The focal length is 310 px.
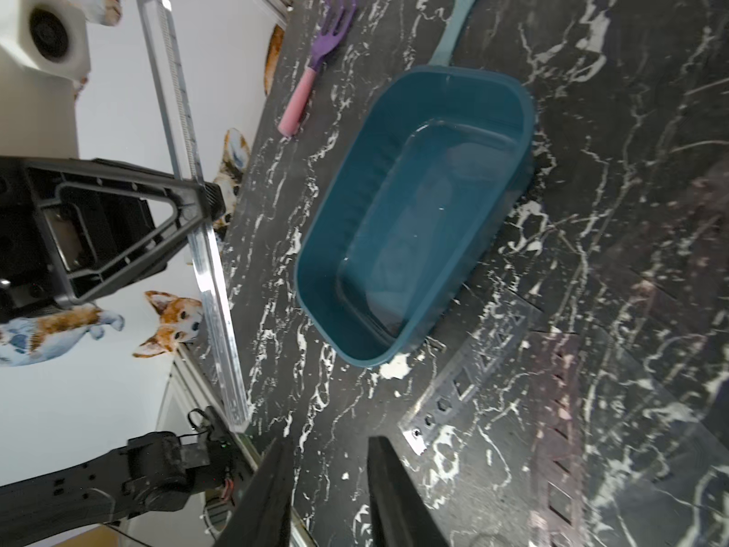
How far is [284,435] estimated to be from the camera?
41.4 cm

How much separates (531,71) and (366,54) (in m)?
0.24

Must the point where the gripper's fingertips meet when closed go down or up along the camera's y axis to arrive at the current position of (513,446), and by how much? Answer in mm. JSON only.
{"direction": "down", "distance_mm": 74}

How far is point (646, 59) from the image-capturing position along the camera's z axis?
0.25 metres

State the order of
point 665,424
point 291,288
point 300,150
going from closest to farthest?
point 665,424, point 291,288, point 300,150

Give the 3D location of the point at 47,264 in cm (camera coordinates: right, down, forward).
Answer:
(-16.2, -0.5, 13.9)

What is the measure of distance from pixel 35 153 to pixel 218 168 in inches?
21.54

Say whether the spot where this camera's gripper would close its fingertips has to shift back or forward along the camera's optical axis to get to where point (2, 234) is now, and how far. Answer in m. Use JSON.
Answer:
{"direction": "forward", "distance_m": 0.032}

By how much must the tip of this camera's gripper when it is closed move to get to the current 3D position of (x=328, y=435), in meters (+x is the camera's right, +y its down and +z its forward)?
(-0.040, 0.132, 0.274)

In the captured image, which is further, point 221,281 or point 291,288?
point 291,288

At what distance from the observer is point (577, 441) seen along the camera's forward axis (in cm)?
23.0

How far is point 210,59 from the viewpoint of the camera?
580mm

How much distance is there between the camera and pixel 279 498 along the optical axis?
0.220ft

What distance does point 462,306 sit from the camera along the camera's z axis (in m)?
0.30

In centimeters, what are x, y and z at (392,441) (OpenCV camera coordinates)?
(2.7, 16.0, 31.4)

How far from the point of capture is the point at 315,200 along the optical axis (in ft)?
1.50

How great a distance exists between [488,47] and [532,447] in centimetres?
34.3

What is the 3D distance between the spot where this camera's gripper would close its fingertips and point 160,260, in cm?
14.0

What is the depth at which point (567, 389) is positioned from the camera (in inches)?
9.40

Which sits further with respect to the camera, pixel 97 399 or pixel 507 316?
pixel 97 399

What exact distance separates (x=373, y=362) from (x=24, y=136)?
25.7cm

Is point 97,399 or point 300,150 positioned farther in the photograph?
point 97,399

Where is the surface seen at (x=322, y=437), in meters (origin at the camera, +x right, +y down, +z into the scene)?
(-0.053, 0.189, 0.372)

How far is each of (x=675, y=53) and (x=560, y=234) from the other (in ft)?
0.42

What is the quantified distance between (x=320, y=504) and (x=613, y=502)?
28.1 cm

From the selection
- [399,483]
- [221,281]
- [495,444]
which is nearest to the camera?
[399,483]

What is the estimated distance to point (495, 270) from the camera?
0.28 meters
